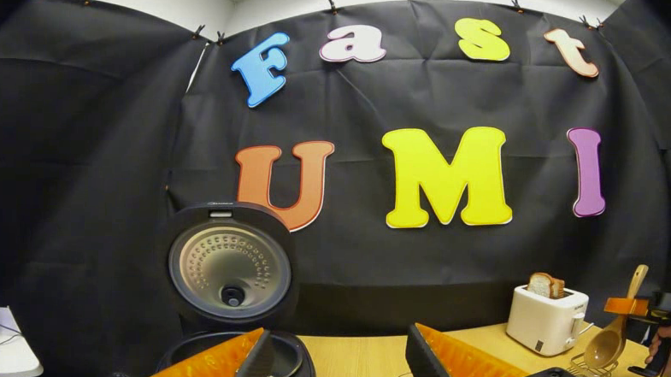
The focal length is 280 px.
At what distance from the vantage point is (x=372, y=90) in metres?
0.756

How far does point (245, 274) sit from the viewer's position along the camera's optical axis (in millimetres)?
393

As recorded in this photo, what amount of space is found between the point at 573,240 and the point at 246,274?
2.614ft

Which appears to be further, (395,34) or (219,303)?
(395,34)

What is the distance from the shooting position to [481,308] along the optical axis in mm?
593

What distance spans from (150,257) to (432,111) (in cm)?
100.3

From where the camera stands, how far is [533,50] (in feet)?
1.958

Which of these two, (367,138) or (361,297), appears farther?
(367,138)

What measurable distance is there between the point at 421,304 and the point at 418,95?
2.143 ft

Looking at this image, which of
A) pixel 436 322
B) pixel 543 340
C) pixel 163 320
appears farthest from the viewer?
pixel 163 320

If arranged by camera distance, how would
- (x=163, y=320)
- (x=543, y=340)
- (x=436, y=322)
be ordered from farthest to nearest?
1. (x=163, y=320)
2. (x=436, y=322)
3. (x=543, y=340)

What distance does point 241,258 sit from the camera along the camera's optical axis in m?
0.384

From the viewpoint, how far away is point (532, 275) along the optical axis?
19.22 inches

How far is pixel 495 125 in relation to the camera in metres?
0.625

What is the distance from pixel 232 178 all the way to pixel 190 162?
186 millimetres

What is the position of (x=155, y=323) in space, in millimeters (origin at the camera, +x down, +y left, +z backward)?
(489, 615, -653)

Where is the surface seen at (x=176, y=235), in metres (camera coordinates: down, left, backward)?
(0.071, 0.231, -0.339)

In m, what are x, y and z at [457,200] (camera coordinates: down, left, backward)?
(0.028, -0.305, -0.630)

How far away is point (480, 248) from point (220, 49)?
1.317 meters

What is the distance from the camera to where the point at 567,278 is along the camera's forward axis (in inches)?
19.92

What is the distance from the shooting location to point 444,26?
28.14 inches

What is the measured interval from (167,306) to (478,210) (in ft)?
3.354
